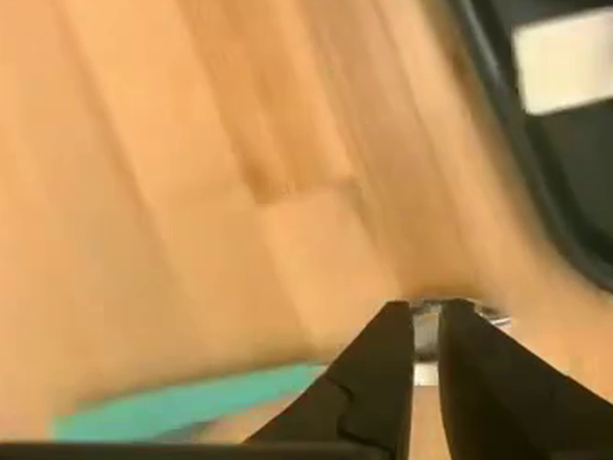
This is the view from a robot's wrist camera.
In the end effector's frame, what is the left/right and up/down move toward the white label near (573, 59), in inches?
It's 2.8 inches right and 1.3 inches up in the gripper's frame.
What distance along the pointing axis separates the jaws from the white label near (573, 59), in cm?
15.3 centimeters ahead.
